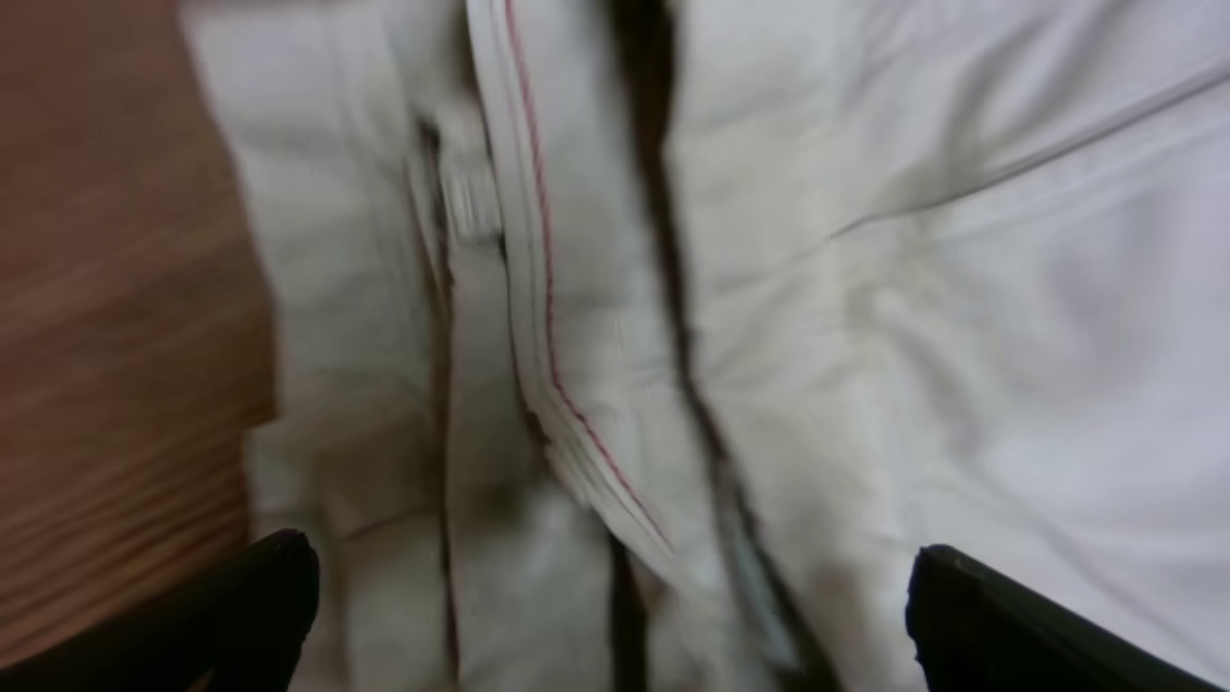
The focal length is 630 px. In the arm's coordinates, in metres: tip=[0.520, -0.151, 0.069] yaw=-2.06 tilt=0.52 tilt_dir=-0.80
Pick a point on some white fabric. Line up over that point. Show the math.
White fabric: at (950, 156)
Going straight down, the gripper lands at: (570, 489)
Offset right in the image ≈ 0.116 m
Offset up in the image ≈ 0.098 m
Image right, in the arm's axes = (cos(yaw), sin(yaw)) = (cos(-2.06), sin(-2.06)) = (-0.470, -0.883)
Image up, in the arm's axes = (-sin(yaw), cos(yaw)) = (0.883, -0.470)
Move = offset right × image right + offset up × image up = 0.116 × (-0.470, -0.883) + 0.098 × (0.883, -0.470) = (0.032, -0.148) m
Target = tip + move = (0.520, -0.151) + (0.032, -0.148) = (0.552, -0.299) m
Distance to move = √(0.032² + (-0.148)²) = 0.151 m
Lined up already (within 0.02 m)? 0.151 ≥ 0.02, so no
